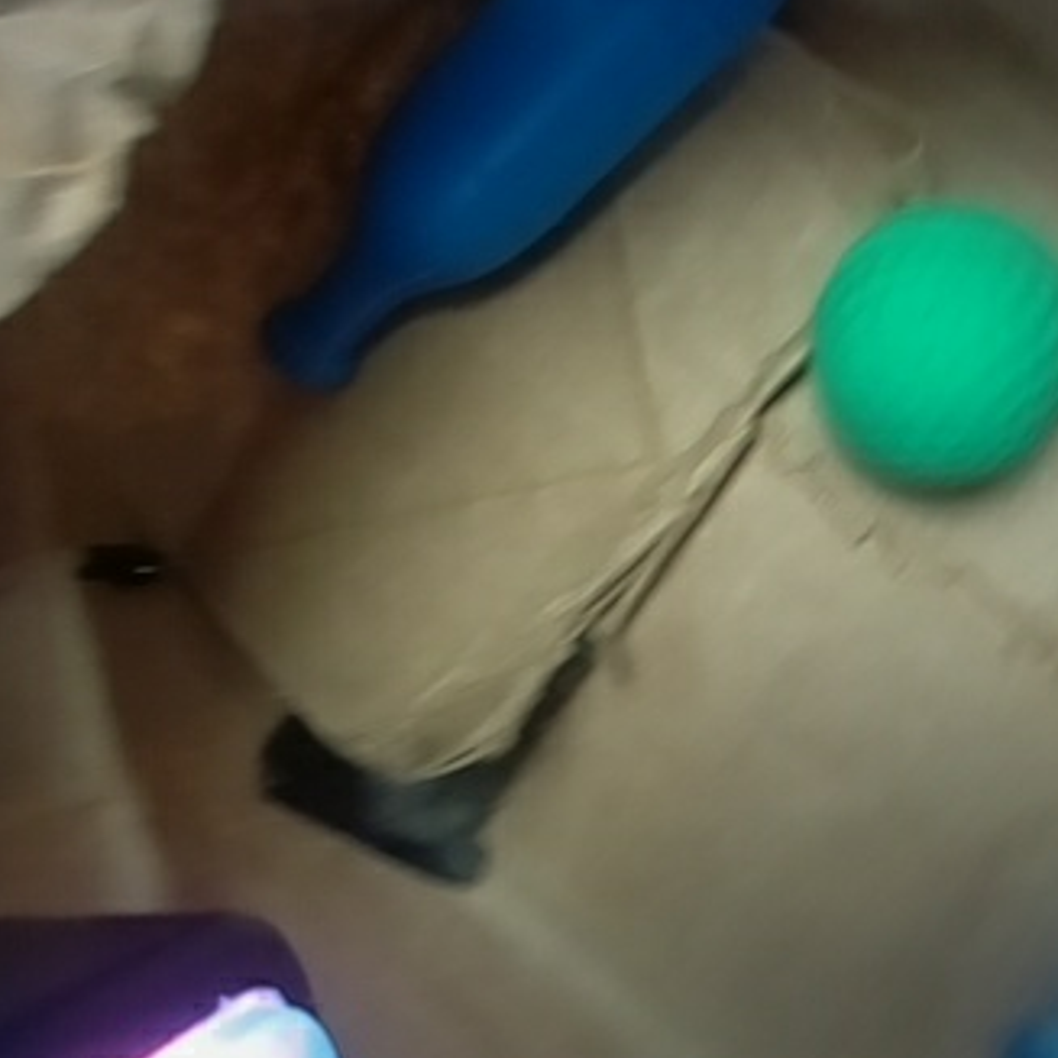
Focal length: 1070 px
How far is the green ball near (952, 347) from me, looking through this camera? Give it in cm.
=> 14.2 centimeters
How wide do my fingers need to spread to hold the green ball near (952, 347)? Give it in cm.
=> 3.9 centimeters
